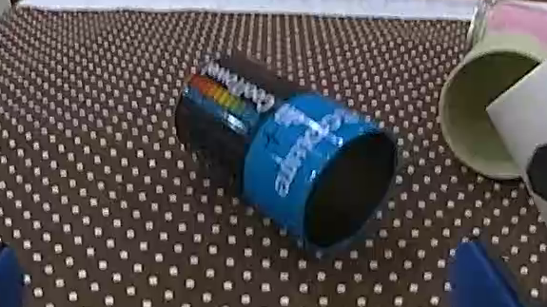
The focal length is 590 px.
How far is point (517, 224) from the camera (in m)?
0.29
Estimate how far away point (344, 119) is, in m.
0.27
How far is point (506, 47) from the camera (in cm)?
30.6
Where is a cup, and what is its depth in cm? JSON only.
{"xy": [496, 54], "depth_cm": 31.3}
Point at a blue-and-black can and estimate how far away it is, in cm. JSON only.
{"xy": [305, 162], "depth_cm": 25.4}
